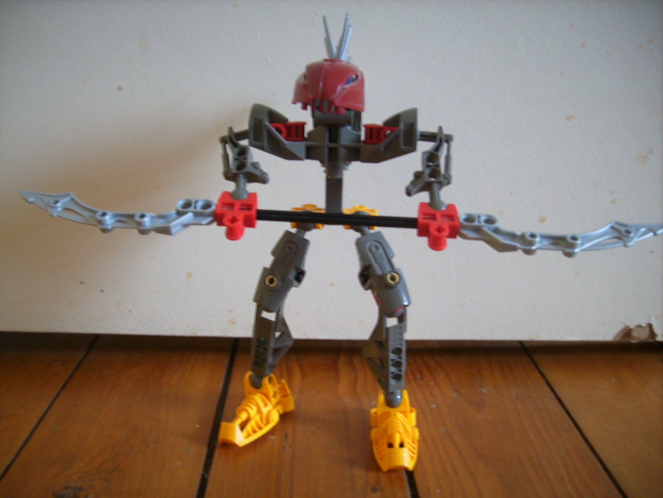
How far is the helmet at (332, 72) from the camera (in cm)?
26.6
